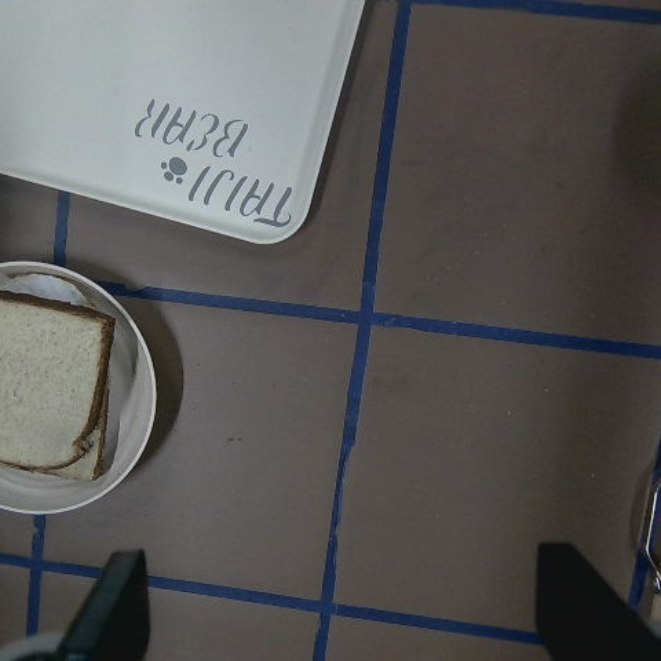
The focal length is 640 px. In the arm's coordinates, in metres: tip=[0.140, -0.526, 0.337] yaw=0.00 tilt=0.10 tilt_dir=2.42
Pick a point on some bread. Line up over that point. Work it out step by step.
Bread: pixel (37, 351)
Where the gripper would land: (342, 385)
Gap right in the picture ≈ -0.224 m
Gap up in the picture ≈ 0.033 m
Picture right, in the arm's axes = (cos(yaw), sin(yaw)) = (cos(0.00), sin(0.00)) = (1.000, 0.000)
Picture up, in the arm's axes = (-sin(yaw), cos(yaw)) = (0.000, 1.000)
Move = gap right × picture right + gap up × picture up = -0.224 × (1.000, 0.000) + 0.033 × (0.000, 1.000) = (-0.224, 0.033) m
Target = tip + move = (0.140, -0.526) + (-0.224, 0.033) = (-0.084, -0.493) m
Length of the move = √((-0.224)² + 0.033²) = 0.226 m
Already lined up (within 0.02 m)? 0.226 ≥ 0.02, so no
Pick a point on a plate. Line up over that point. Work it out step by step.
Plate: pixel (10, 489)
Where the gripper would land: (342, 385)
Gap right in the picture ≈ -0.268 m
Gap up in the picture ≈ -0.080 m
Picture right, in the arm's axes = (cos(yaw), sin(yaw)) = (cos(0.00), sin(0.00)) = (1.000, 0.000)
Picture up, in the arm's axes = (-sin(yaw), cos(yaw)) = (0.000, 1.000)
Move = gap right × picture right + gap up × picture up = -0.268 × (1.000, 0.000) + (-0.080) × (0.000, 1.000) = (-0.268, -0.080) m
Target = tip + move = (0.140, -0.526) + (-0.268, -0.080) = (-0.128, -0.606) m
Length of the move = √((-0.268)² + (-0.080)²) = 0.280 m
Already lined up (within 0.02 m)? 0.280 ≥ 0.02, so no
